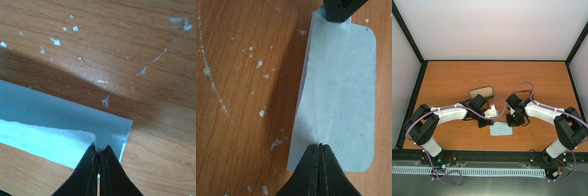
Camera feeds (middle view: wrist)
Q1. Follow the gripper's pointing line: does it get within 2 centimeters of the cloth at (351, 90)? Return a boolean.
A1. false

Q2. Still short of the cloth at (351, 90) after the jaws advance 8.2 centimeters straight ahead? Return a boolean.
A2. false

